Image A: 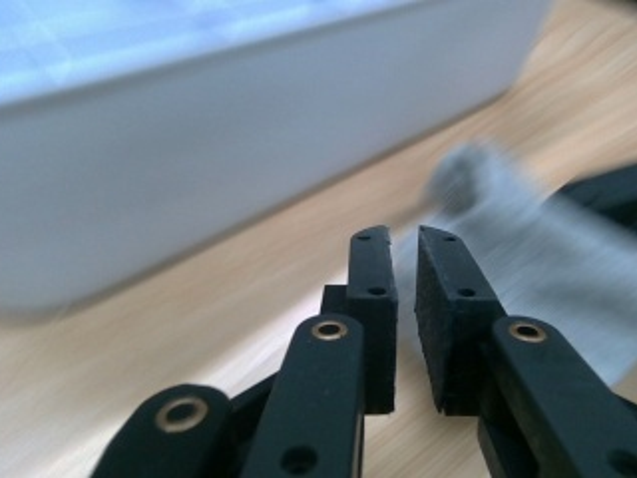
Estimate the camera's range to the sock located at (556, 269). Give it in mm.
about 117 millimeters
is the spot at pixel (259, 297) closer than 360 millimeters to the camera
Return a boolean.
true
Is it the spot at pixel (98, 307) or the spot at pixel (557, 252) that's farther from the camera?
the spot at pixel (98, 307)
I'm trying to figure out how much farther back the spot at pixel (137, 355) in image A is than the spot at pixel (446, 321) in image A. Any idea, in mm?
about 70 millimeters
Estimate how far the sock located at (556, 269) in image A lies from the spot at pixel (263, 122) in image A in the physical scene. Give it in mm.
about 102 millimeters
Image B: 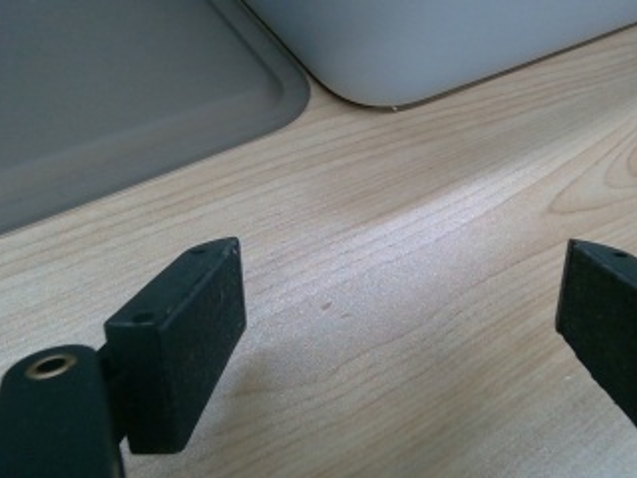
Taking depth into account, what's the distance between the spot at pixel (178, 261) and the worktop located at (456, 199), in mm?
about 99 millimeters
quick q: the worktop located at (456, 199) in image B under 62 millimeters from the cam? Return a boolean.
false
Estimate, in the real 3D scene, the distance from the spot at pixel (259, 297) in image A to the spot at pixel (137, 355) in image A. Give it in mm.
about 42 millimeters
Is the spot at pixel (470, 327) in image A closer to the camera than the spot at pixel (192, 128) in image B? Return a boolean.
true
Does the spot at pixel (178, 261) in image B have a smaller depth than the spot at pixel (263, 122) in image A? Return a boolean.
true
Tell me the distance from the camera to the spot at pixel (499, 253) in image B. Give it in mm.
about 135 millimeters
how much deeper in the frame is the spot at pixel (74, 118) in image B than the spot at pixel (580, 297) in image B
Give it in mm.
about 74 millimeters
